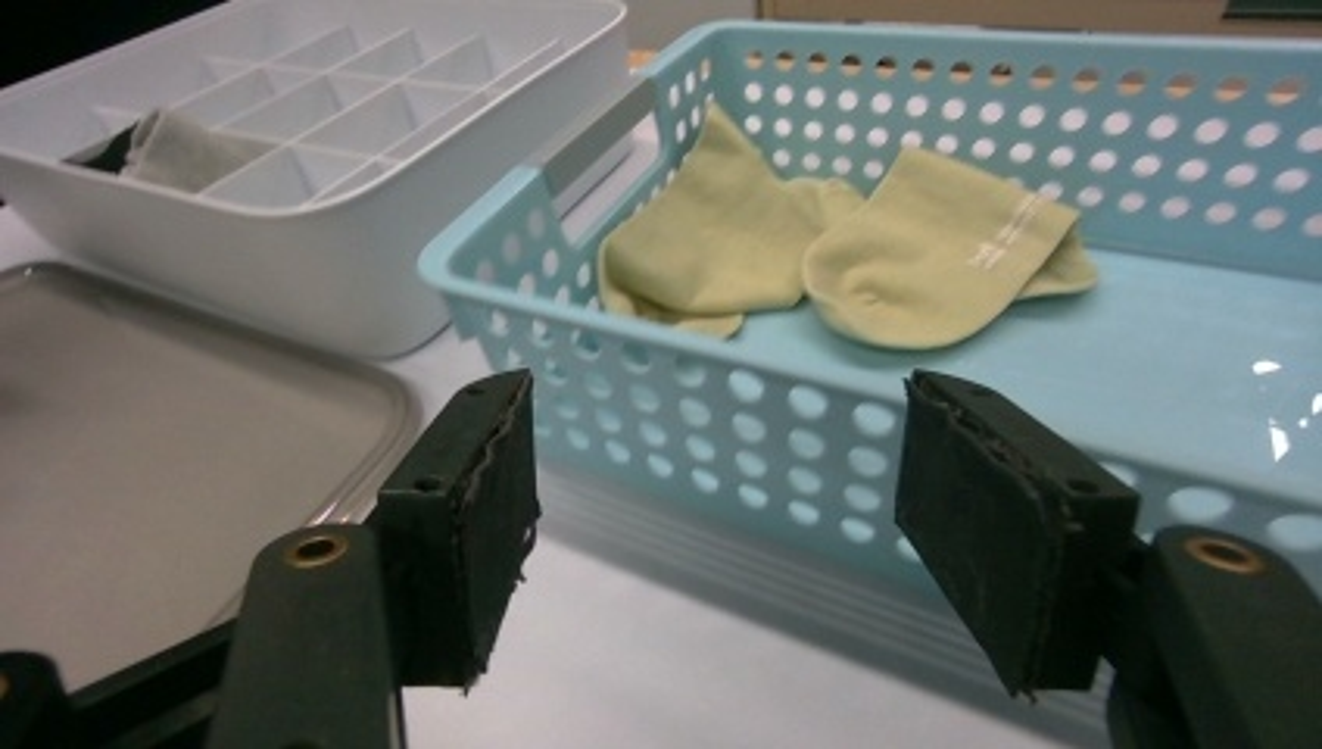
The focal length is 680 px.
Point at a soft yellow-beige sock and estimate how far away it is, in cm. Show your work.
Location: (921, 266)
Edge pixels: (809, 296), (1045, 198)
Span in pixels = √((1045 − 809)² + (296 − 198)²) = 256 px
Actual span ≈ 10.1 cm
Depth = focal length × actual span / span in pixels = 680 × 10.1 / 256 = 26.8 cm
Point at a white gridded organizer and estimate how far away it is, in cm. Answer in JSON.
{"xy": [400, 95], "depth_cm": 38.4}
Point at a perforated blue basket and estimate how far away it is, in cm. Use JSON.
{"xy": [1158, 132], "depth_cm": 25.5}
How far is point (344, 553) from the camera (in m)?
0.065
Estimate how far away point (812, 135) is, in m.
0.319
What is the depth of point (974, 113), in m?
0.280
